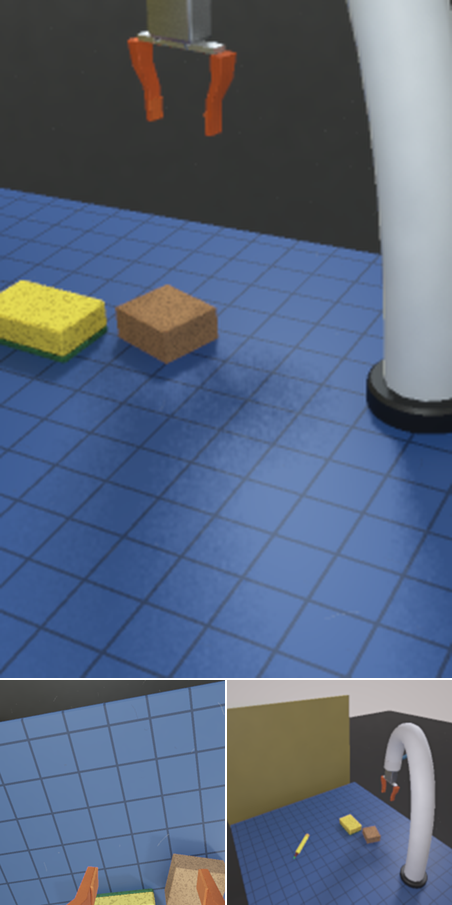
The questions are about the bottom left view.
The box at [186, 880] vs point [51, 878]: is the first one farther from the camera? no
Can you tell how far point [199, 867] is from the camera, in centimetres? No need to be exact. 31 cm
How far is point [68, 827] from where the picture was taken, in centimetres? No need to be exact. 33 cm
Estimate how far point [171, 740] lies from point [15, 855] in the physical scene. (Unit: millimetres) 237 mm
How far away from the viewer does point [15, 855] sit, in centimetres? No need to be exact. 35 cm
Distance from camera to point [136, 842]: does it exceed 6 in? yes
